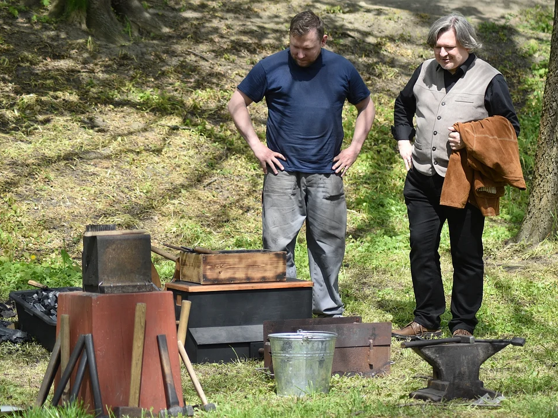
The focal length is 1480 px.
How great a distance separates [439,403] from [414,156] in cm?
351

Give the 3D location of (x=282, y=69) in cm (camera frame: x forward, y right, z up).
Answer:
(1122, 2, 105)

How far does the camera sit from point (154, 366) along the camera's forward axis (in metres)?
7.42

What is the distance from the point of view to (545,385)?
28.5ft

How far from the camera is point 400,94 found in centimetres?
1140

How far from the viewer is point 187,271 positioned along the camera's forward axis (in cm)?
1046

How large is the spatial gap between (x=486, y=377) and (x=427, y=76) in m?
2.59

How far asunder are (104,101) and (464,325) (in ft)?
39.8

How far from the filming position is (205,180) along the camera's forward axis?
66.7ft

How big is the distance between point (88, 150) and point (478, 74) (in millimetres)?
10535

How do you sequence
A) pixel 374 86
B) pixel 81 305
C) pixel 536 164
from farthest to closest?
pixel 374 86, pixel 536 164, pixel 81 305

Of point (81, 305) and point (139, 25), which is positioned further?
point (139, 25)

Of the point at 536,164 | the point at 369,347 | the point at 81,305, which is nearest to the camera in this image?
the point at 81,305

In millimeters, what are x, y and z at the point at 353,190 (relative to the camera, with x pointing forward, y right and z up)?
(20819, 1041, 257)

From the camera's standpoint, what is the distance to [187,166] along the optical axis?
20481 millimetres

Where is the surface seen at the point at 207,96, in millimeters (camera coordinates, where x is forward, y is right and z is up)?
(23371, -1122, 1782)

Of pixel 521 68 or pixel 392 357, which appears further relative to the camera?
pixel 521 68

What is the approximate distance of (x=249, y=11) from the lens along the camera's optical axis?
2913 centimetres

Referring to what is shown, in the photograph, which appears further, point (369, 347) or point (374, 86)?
point (374, 86)

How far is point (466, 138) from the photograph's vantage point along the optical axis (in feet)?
33.0

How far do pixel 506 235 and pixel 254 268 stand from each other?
8.51m

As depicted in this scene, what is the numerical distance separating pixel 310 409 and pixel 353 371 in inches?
69.8

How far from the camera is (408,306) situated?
1348cm
